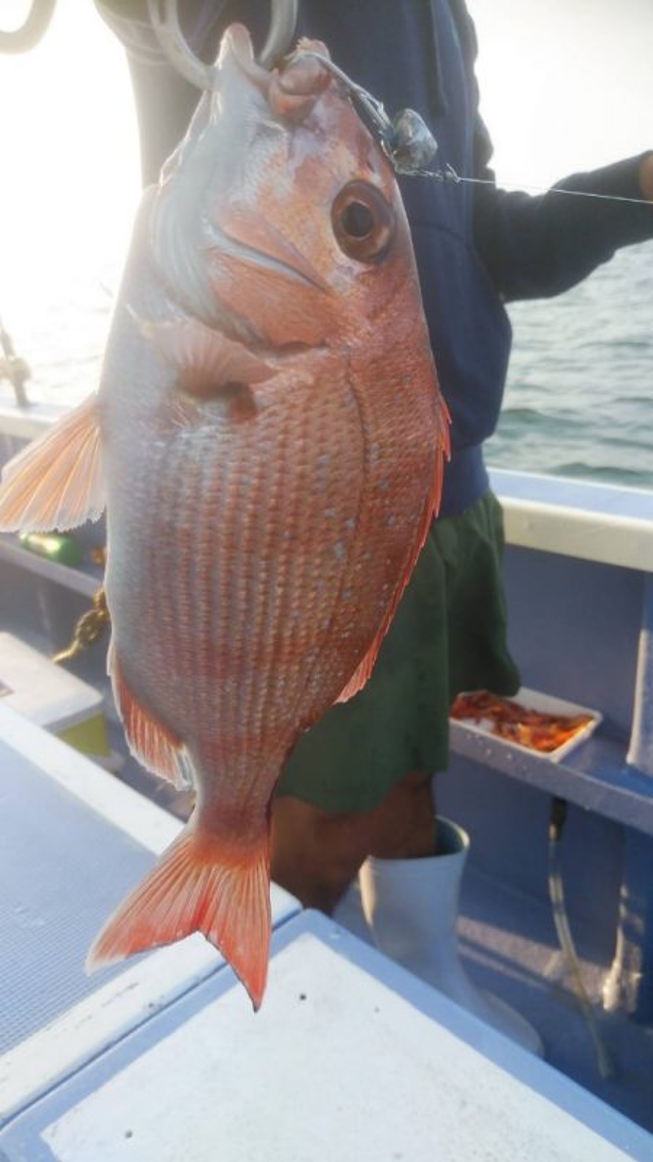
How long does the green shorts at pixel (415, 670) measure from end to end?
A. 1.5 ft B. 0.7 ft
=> A
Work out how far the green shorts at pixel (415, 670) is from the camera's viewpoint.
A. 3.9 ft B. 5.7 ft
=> B
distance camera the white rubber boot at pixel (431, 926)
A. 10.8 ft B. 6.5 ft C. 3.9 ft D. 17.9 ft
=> B
